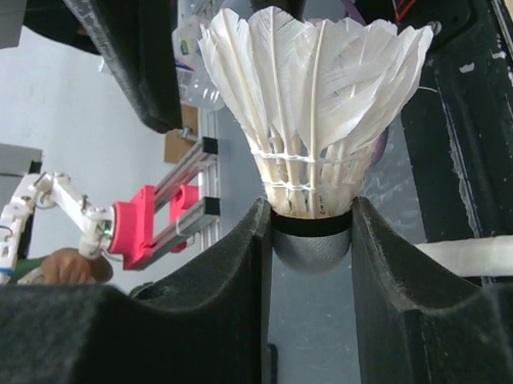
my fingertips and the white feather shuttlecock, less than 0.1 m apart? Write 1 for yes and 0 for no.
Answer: 1
